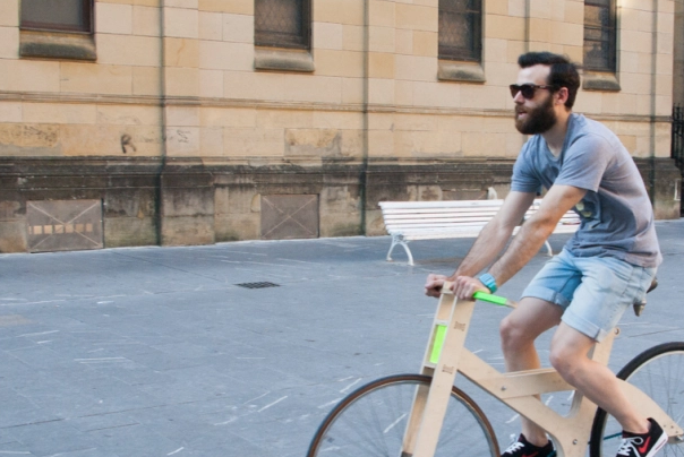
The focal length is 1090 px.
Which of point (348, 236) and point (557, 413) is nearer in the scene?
point (557, 413)

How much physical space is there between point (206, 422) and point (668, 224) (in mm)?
16513

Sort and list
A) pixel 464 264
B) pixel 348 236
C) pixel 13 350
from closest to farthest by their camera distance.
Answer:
1. pixel 464 264
2. pixel 13 350
3. pixel 348 236

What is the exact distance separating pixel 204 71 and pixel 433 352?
13.1m

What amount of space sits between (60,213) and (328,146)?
447 cm

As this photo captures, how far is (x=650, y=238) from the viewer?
167 inches

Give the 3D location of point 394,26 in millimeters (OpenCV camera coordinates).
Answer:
(885, -3355, 18252)

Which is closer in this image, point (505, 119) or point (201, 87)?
point (201, 87)

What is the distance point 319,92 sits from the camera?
17568 millimetres

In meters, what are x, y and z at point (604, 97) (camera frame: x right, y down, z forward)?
(5.26, -2.63, 21.62)

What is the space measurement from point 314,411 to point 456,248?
10.0 m

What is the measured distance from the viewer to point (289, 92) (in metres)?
17.3

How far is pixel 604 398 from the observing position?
4.10 m

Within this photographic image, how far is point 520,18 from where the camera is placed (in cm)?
2004

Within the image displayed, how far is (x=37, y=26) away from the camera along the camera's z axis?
15331mm

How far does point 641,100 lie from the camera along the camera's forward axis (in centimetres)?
2212

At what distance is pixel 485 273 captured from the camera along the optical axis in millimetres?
4092

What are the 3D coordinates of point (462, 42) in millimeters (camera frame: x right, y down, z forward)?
(2166, -3338, 19561)

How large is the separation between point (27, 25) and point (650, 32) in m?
12.7

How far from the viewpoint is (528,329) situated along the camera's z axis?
13.7 feet

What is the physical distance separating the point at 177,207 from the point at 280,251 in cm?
174

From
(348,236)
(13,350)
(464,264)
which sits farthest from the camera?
(348,236)

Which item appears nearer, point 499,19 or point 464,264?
point 464,264
